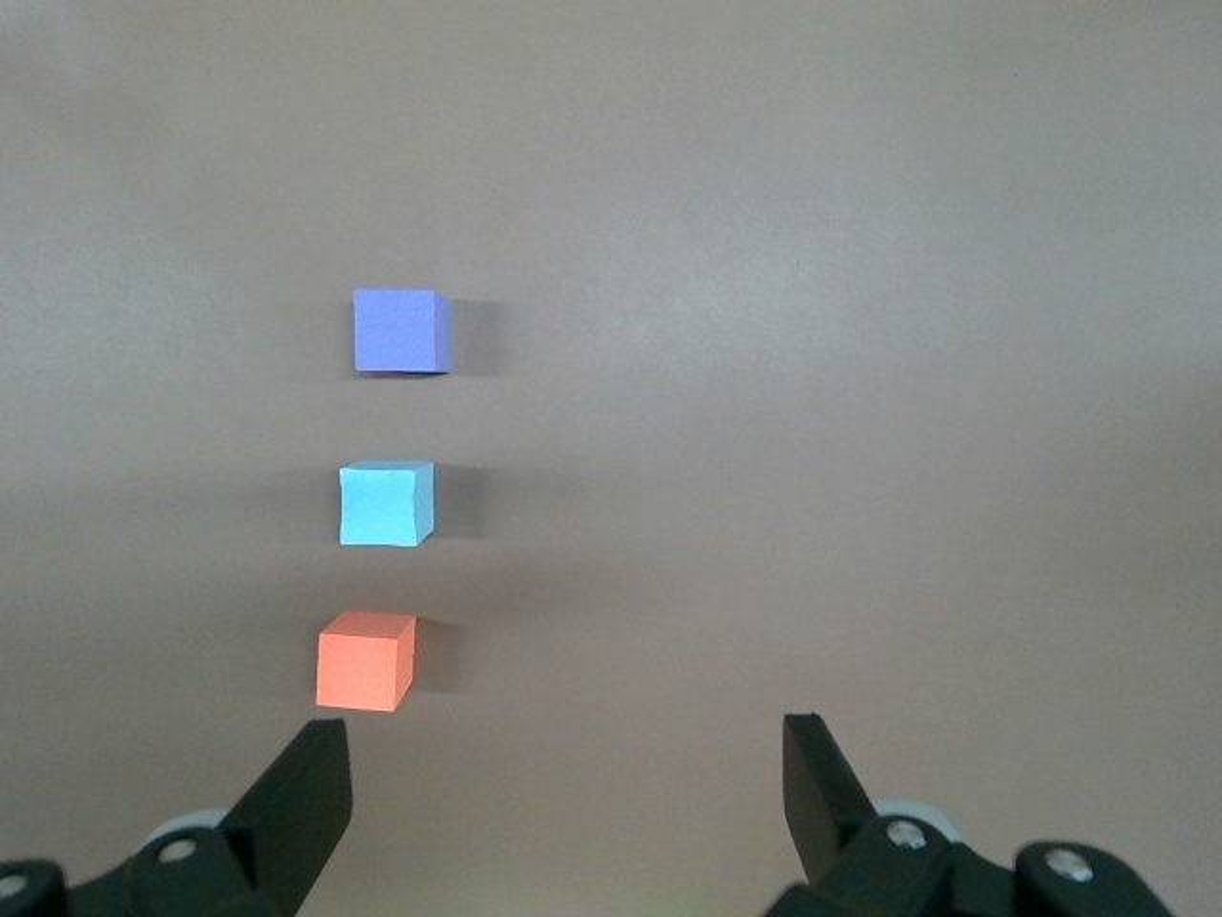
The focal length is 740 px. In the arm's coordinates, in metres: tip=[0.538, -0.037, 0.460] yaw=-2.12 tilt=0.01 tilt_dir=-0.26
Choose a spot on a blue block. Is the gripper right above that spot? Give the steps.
Blue block: at (384, 495)
Going straight down, the gripper lands at: (599, 474)
Gap right in the picture ≈ -0.160 m
Gap up in the picture ≈ -0.007 m
Picture right, in the arm's axes = (cos(yaw), sin(yaw)) = (cos(-2.12), sin(-2.12)) = (-0.522, -0.853)
Picture up, in the arm's axes = (-sin(yaw), cos(yaw)) = (0.853, -0.522)
Move = gap right × picture right + gap up × picture up = -0.160 × (-0.522, -0.853) + (-0.007) × (0.853, -0.522) = (0.078, 0.140) m
Target = tip + move = (0.538, -0.037) + (0.078, 0.140) = (0.616, 0.103) m
Length of the move = √(0.078² + 0.140²) = 0.160 m
Lined up (within 0.02 m)? 0.160 ≥ 0.02, so no
